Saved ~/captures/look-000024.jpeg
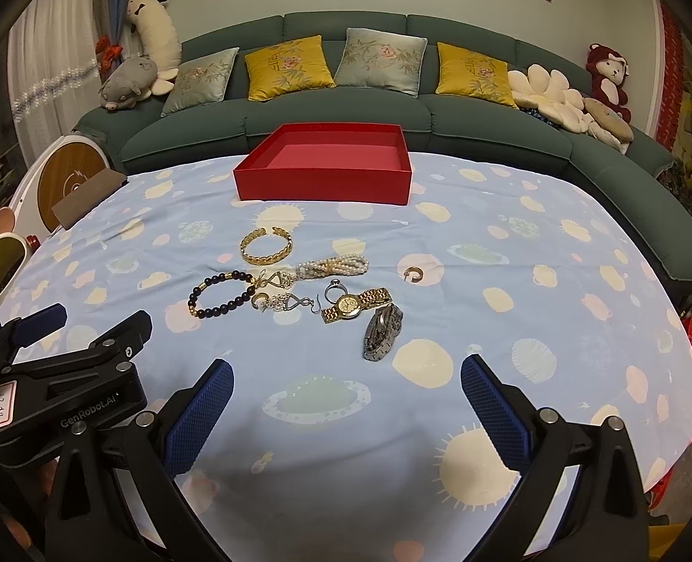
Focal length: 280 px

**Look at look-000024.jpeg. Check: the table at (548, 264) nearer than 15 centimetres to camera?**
no

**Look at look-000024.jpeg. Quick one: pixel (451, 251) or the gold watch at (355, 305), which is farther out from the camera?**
pixel (451, 251)

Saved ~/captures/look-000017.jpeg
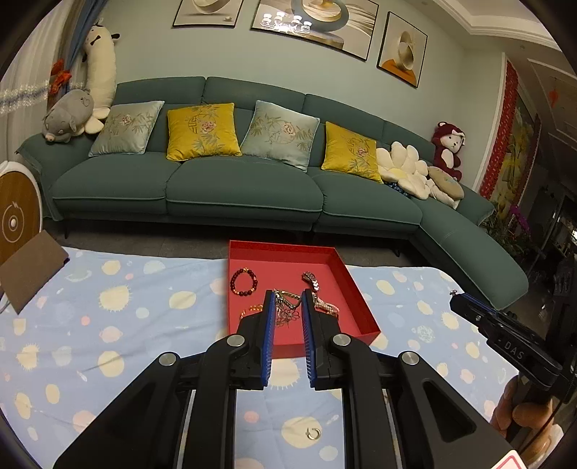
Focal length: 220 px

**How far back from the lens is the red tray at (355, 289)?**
41.4 centimetres

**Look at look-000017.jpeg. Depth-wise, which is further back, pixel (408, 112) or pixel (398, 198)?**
pixel (408, 112)

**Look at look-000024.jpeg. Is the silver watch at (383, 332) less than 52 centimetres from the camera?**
yes

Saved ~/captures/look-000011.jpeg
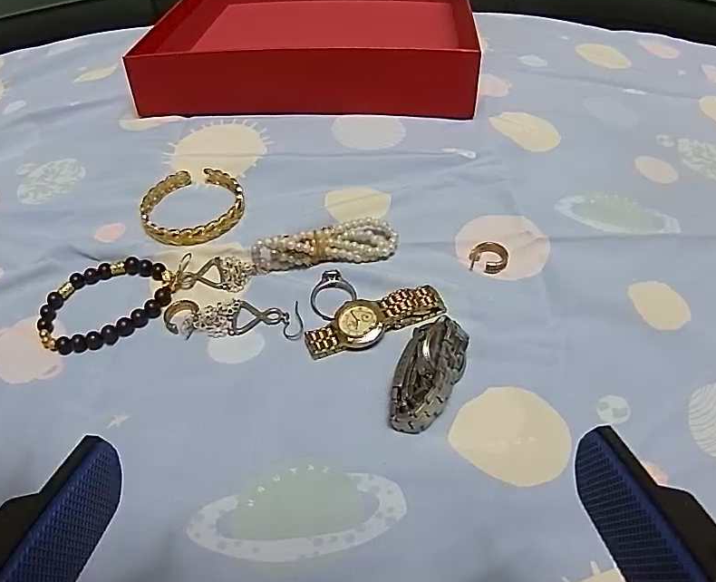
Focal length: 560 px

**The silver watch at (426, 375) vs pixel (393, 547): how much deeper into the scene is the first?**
3.7 centimetres

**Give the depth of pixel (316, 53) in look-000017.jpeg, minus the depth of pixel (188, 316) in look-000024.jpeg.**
100.0 centimetres

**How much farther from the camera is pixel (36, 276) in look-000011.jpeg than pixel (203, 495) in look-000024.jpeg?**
13.9 centimetres

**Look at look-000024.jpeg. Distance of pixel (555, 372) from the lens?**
18.2 centimetres

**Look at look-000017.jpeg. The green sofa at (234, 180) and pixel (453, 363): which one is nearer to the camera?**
pixel (453, 363)

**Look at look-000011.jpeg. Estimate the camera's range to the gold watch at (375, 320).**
23.6 centimetres

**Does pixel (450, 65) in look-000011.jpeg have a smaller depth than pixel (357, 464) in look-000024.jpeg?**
no

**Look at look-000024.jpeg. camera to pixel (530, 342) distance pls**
20.6 centimetres

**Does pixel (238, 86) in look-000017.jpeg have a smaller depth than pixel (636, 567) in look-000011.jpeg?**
no

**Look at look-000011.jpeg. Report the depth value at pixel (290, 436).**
20.6 centimetres

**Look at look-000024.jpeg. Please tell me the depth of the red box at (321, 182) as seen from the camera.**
34.3 centimetres

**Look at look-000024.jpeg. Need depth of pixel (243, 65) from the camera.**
110.0 centimetres

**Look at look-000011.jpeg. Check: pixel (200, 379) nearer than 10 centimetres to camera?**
no

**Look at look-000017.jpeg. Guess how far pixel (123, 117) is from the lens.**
88.3 centimetres

